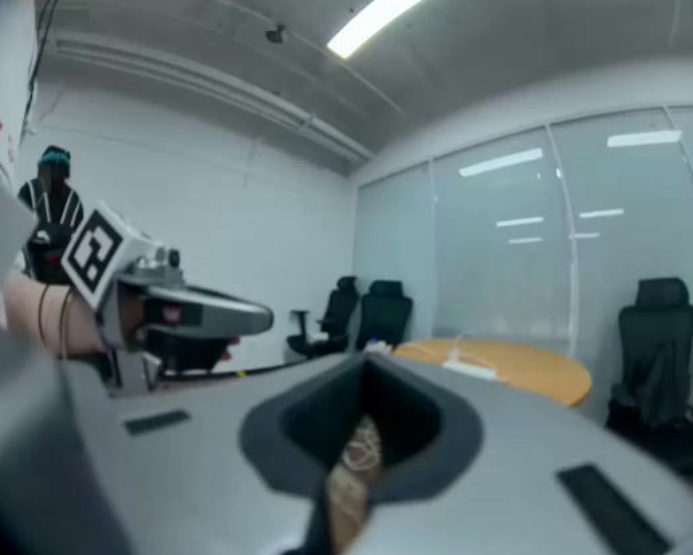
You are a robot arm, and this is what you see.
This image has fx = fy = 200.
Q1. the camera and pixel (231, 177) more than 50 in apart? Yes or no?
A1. Yes.

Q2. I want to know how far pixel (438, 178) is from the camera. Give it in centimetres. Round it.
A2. 161 cm.

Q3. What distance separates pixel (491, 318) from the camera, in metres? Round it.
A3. 1.26 m.

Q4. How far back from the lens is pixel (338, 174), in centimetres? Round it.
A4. 252 cm.

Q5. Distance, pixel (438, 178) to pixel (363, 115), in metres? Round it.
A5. 1.53 m.

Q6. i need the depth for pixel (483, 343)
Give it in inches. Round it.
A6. 46 in.

